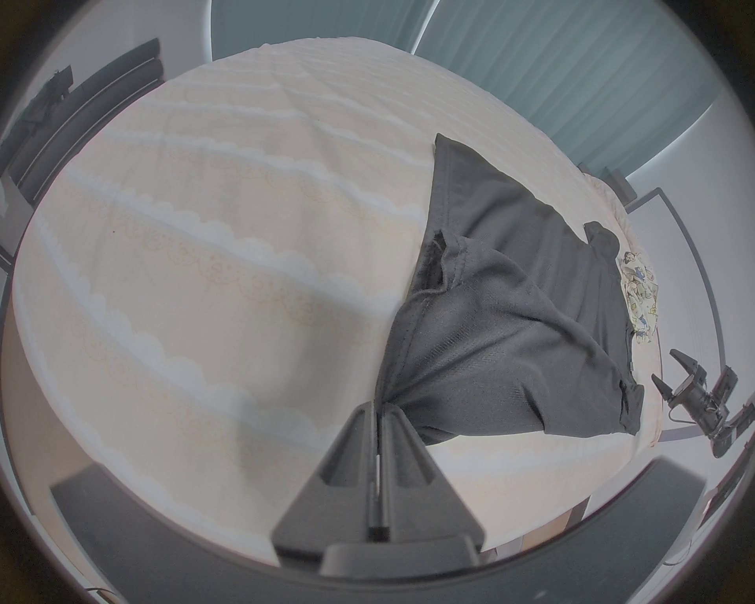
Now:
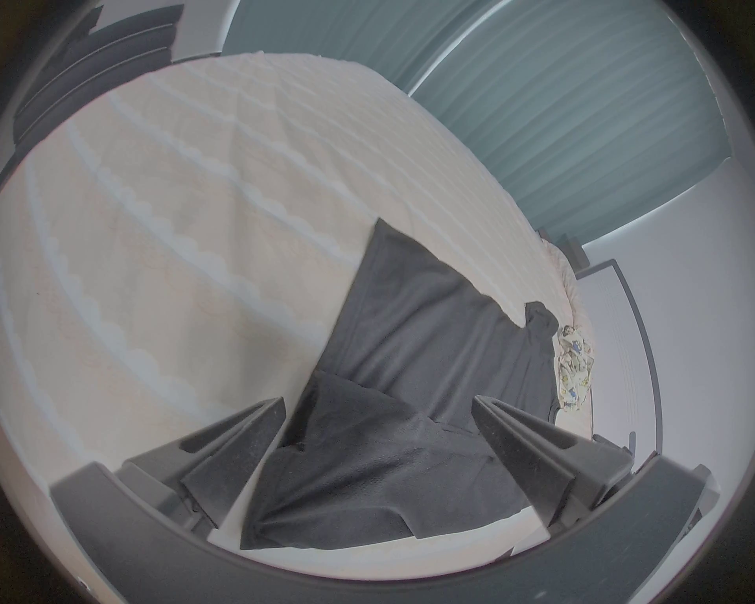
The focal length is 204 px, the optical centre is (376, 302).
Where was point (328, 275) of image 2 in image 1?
[411, 175]
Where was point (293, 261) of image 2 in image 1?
[379, 166]
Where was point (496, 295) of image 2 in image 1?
[556, 208]
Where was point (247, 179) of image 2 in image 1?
[315, 117]
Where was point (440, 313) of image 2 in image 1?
[513, 212]
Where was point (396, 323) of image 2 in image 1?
[480, 211]
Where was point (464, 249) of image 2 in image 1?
[515, 169]
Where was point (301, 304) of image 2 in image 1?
[397, 194]
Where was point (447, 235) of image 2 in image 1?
[497, 156]
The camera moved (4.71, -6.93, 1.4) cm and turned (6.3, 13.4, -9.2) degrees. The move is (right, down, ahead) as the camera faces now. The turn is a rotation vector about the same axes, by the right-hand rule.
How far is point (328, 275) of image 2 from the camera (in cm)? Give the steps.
Match in image 1: (411, 175)
Lens distortion: too large to triangulate
Estimated depth: about 16.6 cm
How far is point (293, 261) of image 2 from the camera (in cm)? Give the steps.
Match in image 1: (379, 166)
Lens distortion: too large to triangulate
Estimated depth: about 15.3 cm
